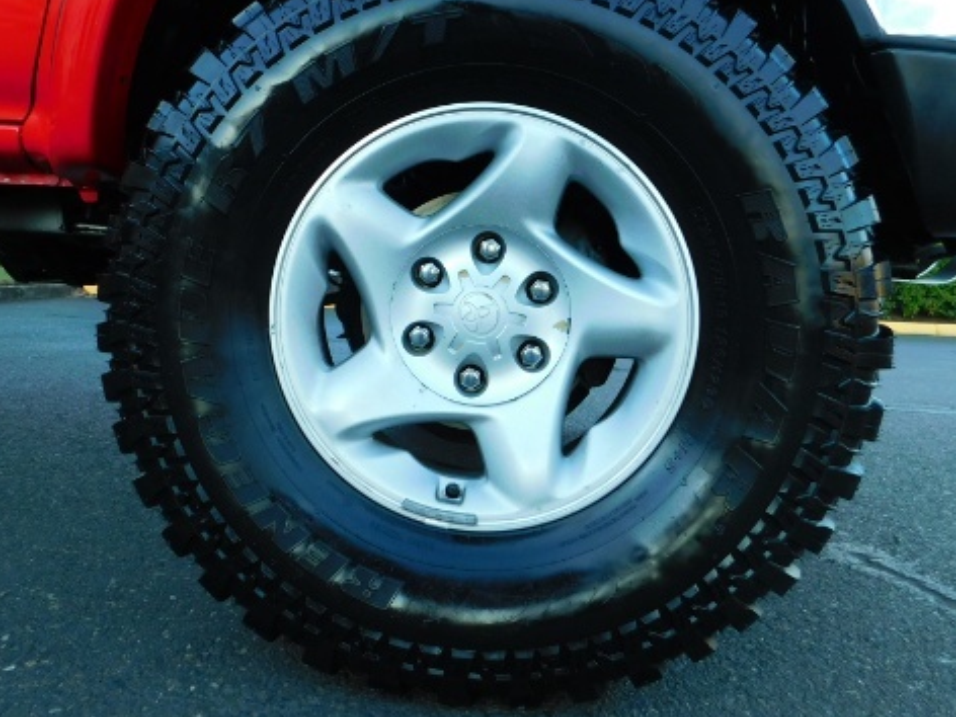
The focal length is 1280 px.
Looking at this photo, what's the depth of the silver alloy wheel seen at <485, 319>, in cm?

130.5 centimeters

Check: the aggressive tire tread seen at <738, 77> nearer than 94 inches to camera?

yep

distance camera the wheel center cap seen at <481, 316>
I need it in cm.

130.6 centimeters

